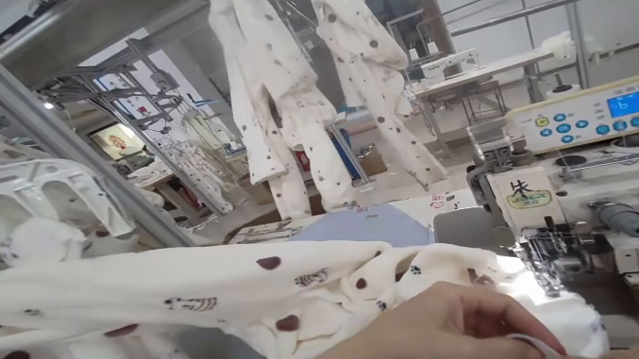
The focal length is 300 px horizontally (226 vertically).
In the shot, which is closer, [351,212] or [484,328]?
[484,328]

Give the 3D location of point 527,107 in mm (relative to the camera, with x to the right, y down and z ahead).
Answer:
(206, -95, 278)

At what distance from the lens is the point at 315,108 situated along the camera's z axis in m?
1.016

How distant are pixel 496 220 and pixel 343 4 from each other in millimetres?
928

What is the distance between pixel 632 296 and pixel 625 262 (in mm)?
39

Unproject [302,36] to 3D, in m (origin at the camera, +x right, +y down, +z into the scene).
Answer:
(-0.131, -1.530, 2.314)

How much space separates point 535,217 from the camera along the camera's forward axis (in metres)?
0.250

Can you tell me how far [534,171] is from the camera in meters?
0.240

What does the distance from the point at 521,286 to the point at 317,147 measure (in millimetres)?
772

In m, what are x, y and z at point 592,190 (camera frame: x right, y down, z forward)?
(0.228, 0.012, 0.235)

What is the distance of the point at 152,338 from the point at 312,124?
793mm

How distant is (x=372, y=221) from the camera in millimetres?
703

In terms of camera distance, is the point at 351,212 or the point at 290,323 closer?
the point at 290,323

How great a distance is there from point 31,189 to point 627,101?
596mm

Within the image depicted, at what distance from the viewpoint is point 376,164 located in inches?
109.64

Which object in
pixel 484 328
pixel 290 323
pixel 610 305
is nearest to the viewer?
pixel 484 328

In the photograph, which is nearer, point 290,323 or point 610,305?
point 610,305

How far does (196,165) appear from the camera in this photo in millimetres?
3287

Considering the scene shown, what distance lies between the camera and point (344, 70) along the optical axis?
3.327ft

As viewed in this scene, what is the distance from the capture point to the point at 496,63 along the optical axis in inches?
84.96

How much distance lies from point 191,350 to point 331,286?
31.2 cm

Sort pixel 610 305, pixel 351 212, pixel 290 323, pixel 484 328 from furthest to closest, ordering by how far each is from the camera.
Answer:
pixel 351 212, pixel 290 323, pixel 610 305, pixel 484 328

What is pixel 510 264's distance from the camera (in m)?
0.279
